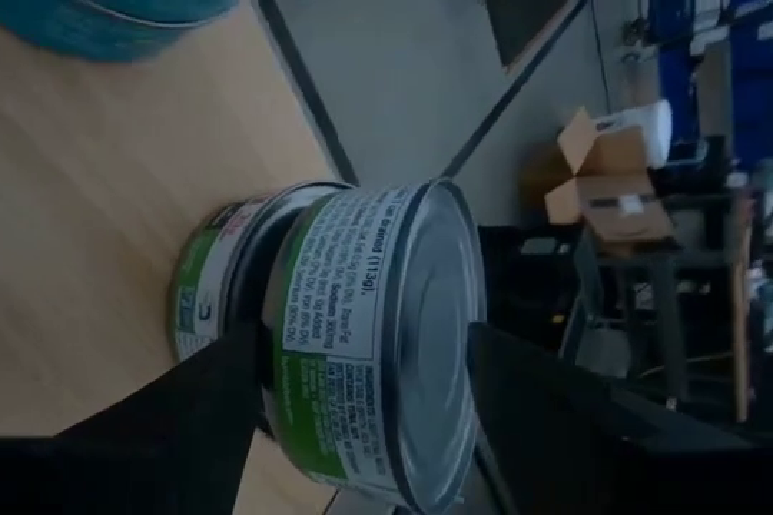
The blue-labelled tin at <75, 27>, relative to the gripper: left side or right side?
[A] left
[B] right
[A] left
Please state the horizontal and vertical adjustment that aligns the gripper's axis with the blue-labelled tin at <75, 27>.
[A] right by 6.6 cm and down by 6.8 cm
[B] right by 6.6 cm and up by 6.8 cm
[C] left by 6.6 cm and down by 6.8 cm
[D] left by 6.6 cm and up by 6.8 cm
[D] left by 6.6 cm and up by 6.8 cm
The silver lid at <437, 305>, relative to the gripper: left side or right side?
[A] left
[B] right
[B] right
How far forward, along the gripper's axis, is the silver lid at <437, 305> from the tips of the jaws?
1.0 cm
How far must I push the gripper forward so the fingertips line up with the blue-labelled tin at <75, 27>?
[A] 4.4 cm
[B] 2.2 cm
[B] 2.2 cm
